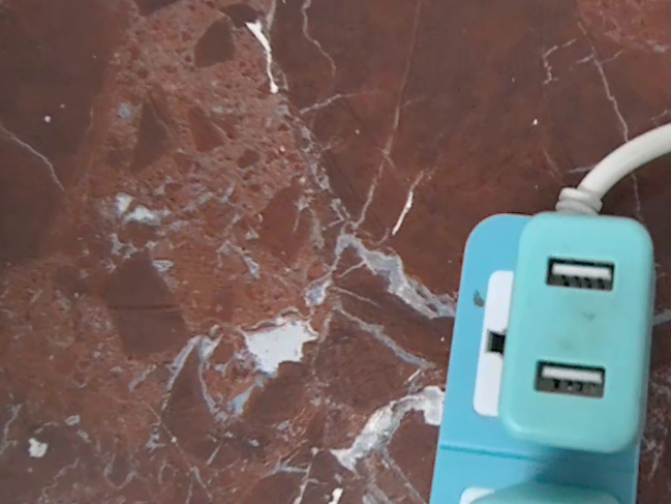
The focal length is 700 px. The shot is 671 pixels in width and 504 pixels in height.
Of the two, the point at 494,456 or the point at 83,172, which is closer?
the point at 494,456

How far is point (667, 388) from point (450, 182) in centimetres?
8.8

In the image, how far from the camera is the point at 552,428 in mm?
120

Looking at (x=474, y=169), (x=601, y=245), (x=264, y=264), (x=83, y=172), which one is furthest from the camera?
(x=83, y=172)

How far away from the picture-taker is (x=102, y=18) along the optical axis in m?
0.283

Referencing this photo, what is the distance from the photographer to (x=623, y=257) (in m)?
0.120

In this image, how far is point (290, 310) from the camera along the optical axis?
0.757ft

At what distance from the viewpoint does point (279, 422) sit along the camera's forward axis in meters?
0.224

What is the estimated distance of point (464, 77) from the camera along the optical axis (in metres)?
0.225

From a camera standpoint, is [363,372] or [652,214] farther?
[363,372]

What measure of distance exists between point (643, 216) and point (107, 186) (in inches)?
6.88

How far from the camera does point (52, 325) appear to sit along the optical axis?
0.857 feet

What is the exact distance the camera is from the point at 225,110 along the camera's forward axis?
0.838 ft

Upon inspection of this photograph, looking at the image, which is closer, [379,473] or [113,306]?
[379,473]

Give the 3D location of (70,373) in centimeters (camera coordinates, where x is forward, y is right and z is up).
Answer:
(25.5, -7.5, -3.5)

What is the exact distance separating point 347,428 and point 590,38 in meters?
0.134

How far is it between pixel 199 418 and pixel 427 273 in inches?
3.09

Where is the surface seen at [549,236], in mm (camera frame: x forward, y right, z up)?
(126, 39, 3)

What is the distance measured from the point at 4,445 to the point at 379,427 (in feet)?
0.384

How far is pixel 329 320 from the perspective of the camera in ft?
0.737

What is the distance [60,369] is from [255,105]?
0.097m

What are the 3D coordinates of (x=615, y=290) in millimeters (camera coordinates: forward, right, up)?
(119, 50, -7)

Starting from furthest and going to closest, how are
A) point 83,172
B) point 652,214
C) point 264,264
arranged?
point 83,172 > point 264,264 > point 652,214
